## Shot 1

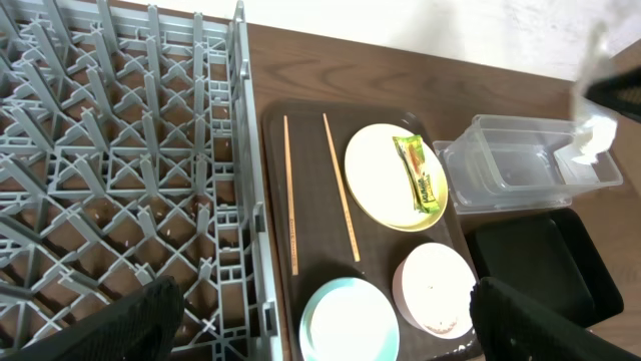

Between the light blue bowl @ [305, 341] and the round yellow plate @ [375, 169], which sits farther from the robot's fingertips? The round yellow plate
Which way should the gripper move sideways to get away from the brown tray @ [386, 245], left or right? Left
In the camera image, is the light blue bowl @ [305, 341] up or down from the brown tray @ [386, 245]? Down
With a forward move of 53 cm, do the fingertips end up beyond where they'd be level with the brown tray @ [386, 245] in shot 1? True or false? True
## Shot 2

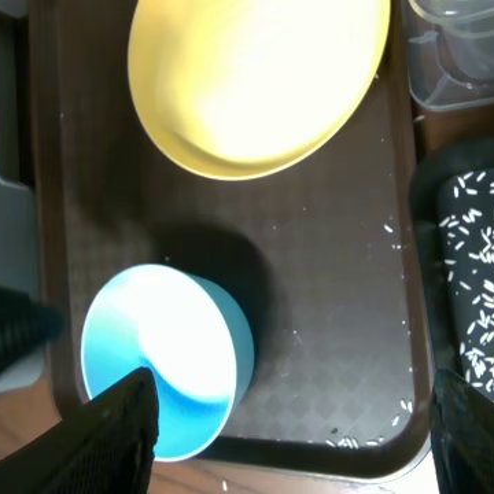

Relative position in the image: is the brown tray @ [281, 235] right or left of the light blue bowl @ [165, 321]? Right
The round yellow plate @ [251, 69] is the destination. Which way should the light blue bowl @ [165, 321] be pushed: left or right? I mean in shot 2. Right
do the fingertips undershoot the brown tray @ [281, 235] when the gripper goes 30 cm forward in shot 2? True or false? False
